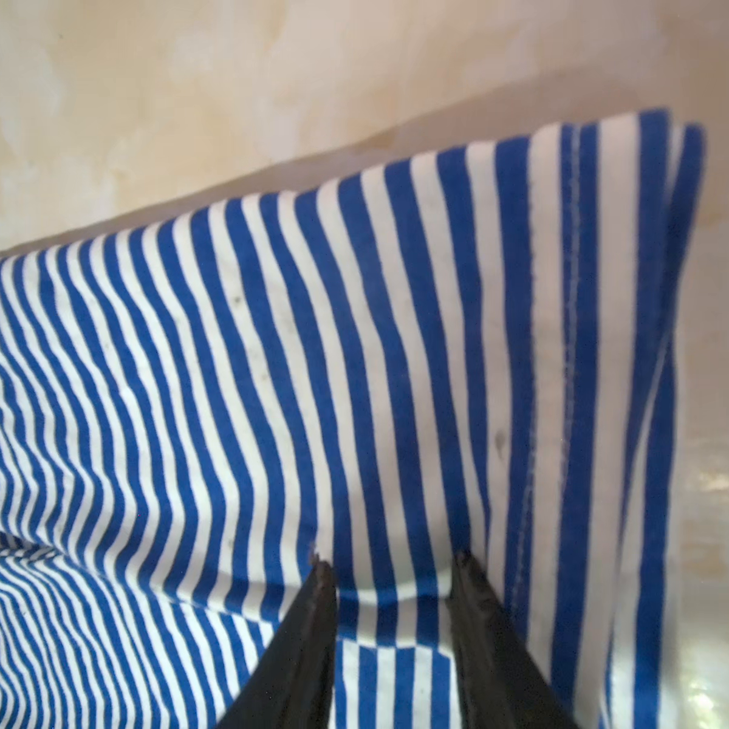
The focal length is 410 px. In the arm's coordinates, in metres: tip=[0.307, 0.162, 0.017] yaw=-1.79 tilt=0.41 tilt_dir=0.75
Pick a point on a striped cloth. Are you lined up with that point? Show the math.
Striped cloth: at (365, 370)
Where the gripper would land: (402, 579)
Offset right in the picture ~ -0.010 m
Offset up in the picture ~ 0.047 m
Picture right, in the arm's axes = (cos(yaw), sin(yaw)) = (cos(-1.79), sin(-1.79)) = (-0.217, -0.976)
Picture up, in the arm's axes = (-sin(yaw), cos(yaw)) = (0.976, -0.217)
Move = offset right * picture right + offset up * picture up = -0.010 * (-0.217, -0.976) + 0.047 * (0.976, -0.217) = (0.048, 0.000) m
Target = tip + move = (0.307, 0.162) + (0.048, 0.000) = (0.355, 0.162) m
Length of the move = sqrt(0.048**2 + 0.000**2) = 0.048 m
Lined up (within 0.02 m)? 0.048 >= 0.02, so no
